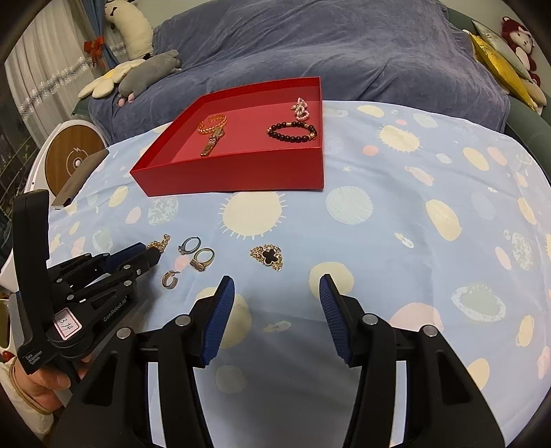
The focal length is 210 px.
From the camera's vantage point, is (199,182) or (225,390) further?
(199,182)

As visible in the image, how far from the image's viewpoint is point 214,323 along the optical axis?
0.082 metres

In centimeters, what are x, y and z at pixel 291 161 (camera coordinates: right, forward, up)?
(1.4, 18.3, 5.6)

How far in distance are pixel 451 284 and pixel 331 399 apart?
0.429 ft

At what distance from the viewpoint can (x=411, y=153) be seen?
8.85 inches

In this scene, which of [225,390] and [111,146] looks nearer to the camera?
[225,390]

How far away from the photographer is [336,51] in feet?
2.046

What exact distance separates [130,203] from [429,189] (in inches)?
15.61

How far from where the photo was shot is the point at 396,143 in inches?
9.45

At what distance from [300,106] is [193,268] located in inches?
11.14

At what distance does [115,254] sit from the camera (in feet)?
0.531

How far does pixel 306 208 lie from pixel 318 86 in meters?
0.259

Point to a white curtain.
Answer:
[41,69]

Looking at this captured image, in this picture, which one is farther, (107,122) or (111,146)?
(107,122)

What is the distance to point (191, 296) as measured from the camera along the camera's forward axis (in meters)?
0.166

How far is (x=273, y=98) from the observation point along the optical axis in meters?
0.347

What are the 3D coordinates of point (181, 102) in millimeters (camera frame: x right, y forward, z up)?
(-417, 764, 539)

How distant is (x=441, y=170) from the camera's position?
0.199 meters
